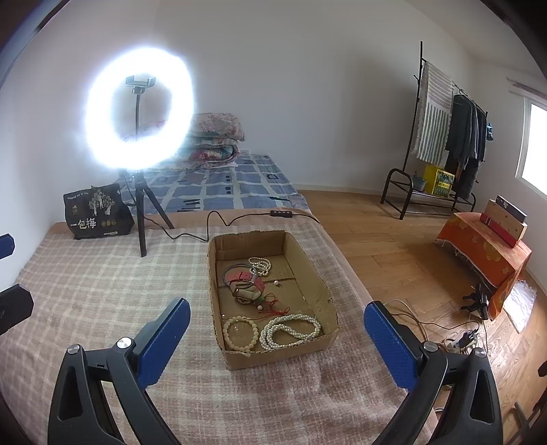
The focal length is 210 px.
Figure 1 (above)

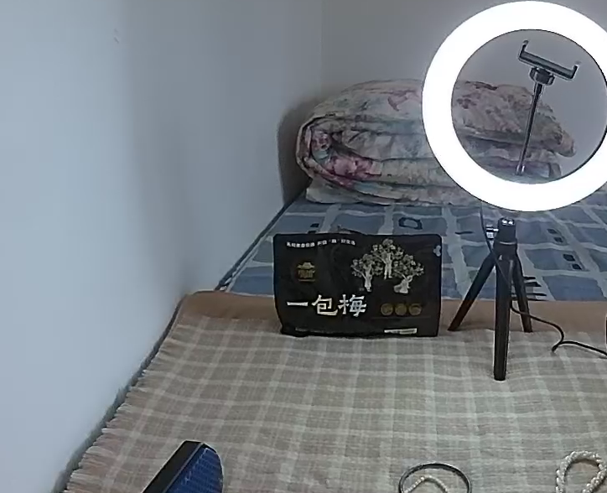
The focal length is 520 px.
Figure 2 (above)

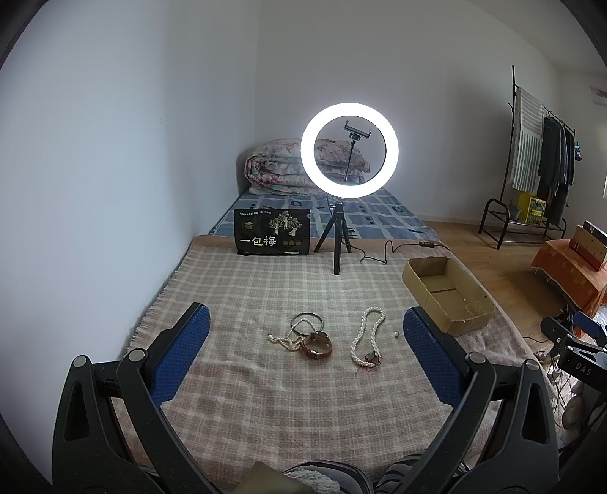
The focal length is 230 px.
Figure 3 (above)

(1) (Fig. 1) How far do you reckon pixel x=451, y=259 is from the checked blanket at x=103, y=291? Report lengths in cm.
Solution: around 183.0 cm
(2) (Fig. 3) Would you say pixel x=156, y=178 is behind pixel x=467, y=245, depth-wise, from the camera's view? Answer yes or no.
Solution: no
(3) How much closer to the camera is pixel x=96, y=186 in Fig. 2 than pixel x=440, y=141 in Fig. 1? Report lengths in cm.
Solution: 77.5 cm
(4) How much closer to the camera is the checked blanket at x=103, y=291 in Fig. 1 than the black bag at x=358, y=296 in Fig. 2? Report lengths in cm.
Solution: 40.2 cm
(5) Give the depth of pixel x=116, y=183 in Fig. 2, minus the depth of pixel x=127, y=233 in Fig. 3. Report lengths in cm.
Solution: 22.6 cm
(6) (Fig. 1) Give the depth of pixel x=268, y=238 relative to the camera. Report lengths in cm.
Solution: around 45.9 cm
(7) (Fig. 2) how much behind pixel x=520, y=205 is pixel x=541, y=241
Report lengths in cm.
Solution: around 51.5 cm
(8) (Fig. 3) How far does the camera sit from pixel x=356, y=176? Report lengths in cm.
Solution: around 137.0 cm
